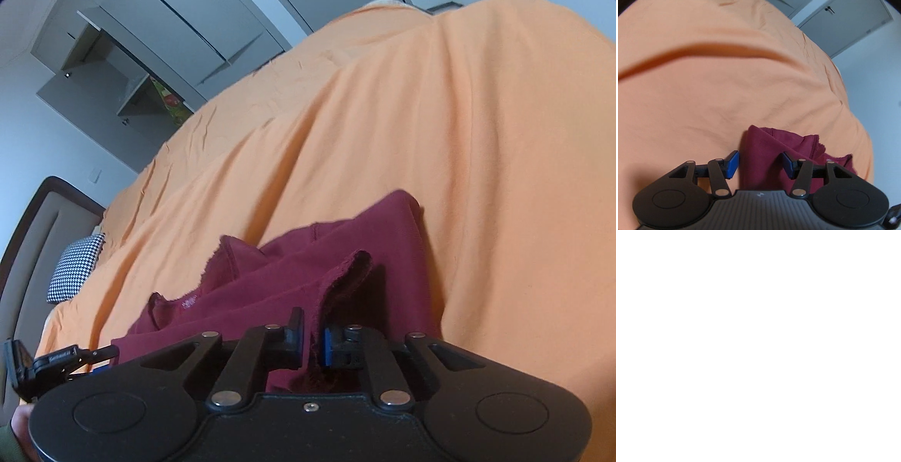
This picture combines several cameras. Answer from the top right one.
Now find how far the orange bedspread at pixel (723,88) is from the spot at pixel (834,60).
2.478 m
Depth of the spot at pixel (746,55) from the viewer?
0.195 m
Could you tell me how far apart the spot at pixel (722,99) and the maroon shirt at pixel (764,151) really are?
0.077 m
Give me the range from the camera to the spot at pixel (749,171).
0.124 m
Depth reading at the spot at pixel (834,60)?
1.910 m
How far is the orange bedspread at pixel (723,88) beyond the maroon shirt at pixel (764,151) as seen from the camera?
0.024 m
